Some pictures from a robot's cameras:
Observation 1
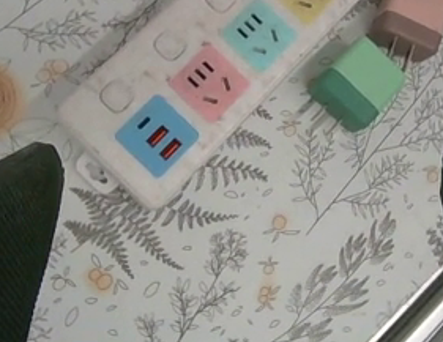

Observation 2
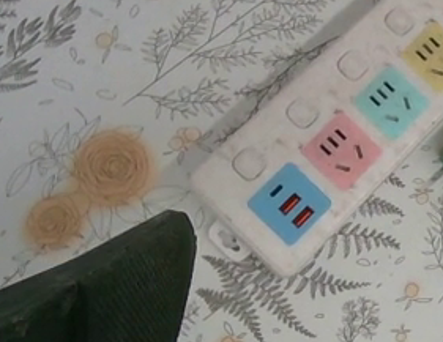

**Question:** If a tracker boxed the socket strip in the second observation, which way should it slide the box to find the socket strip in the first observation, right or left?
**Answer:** left

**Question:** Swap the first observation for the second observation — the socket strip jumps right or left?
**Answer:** right

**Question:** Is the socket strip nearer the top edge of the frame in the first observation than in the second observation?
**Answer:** yes

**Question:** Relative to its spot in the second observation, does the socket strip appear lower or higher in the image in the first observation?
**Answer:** higher

